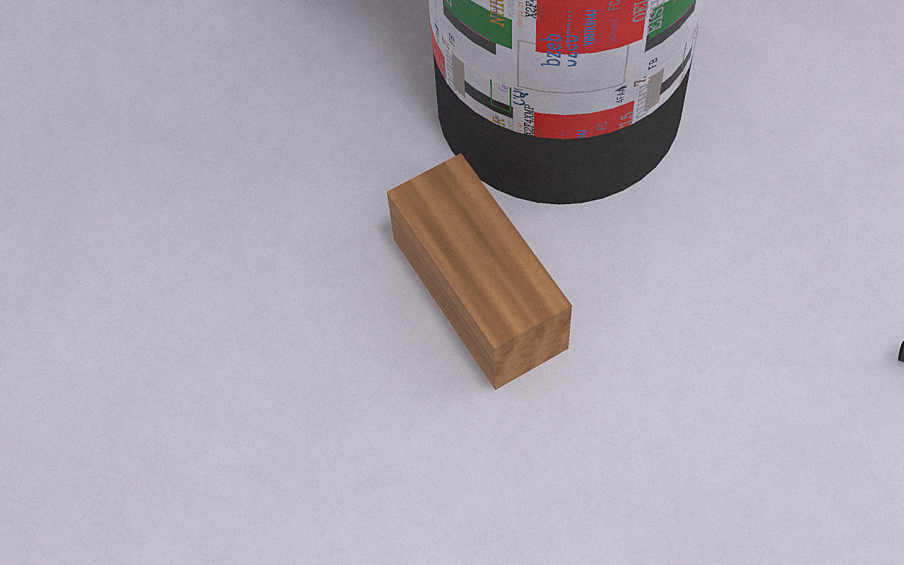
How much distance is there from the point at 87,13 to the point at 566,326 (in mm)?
229

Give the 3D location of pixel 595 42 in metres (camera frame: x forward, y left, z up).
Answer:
(0.394, -0.041, 0.069)

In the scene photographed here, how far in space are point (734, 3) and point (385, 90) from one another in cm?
13.5

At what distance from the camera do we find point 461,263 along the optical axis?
427mm

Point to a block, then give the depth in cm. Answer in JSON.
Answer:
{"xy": [479, 270], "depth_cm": 42.6}

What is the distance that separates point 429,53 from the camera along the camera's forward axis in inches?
19.90

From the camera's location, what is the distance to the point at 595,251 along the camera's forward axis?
46.3 centimetres

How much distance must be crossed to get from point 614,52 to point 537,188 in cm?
7.5

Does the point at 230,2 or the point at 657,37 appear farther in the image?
the point at 230,2

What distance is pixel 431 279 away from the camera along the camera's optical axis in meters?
0.444

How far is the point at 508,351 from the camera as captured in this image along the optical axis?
0.420 meters

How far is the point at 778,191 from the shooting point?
0.471 meters

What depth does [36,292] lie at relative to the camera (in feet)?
1.521

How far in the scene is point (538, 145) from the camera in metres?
0.442

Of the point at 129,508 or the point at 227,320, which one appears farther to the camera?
the point at 227,320

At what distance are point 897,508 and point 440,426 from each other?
0.143m

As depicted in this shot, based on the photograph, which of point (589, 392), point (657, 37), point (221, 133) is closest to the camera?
point (657, 37)

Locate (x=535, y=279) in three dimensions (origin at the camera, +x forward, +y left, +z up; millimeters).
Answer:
(424, -26, 1)
